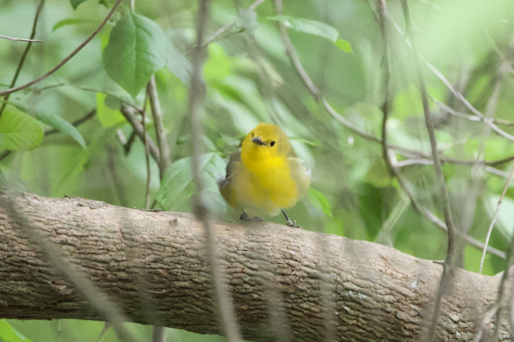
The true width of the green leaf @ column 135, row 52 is 54 millimeters.
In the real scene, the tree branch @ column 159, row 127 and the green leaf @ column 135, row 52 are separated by 130 millimeters, point to point.
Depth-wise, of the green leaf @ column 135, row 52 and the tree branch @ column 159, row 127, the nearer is the green leaf.
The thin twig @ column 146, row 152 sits 647 millimeters from the camera.
